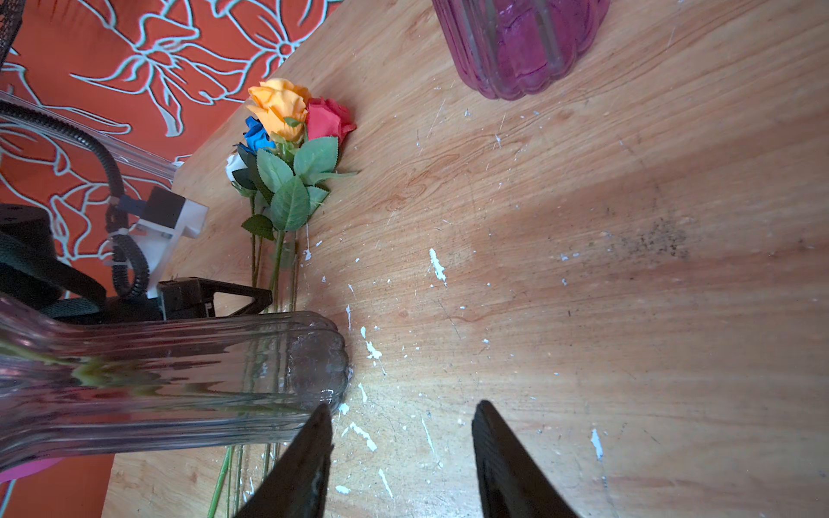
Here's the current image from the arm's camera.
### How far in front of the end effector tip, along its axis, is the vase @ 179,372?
The vase @ 179,372 is 63 mm ahead.

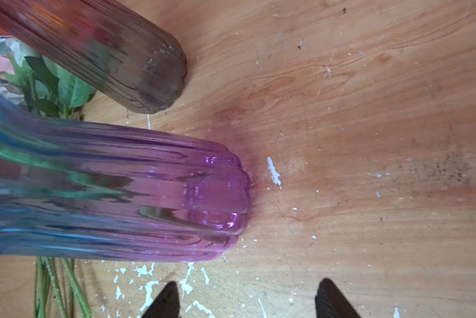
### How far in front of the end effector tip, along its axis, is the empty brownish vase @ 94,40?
The empty brownish vase @ 94,40 is 191 mm ahead.

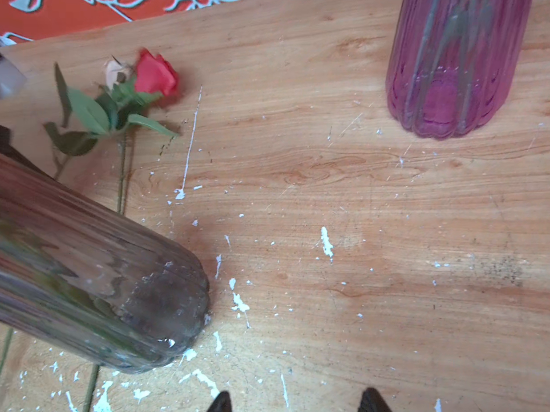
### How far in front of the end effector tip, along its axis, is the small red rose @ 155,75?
The small red rose @ 155,75 is 358 mm ahead.

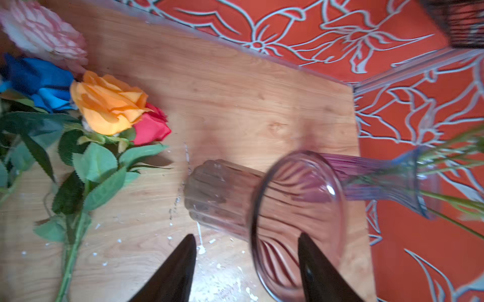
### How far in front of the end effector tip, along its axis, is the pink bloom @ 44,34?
The pink bloom @ 44,34 is 142 mm ahead.

